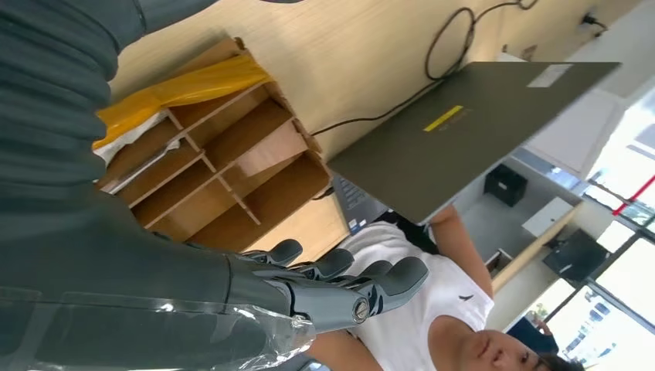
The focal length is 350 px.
The range from the camera to the point at (117,162) is 35.2 centimetres.
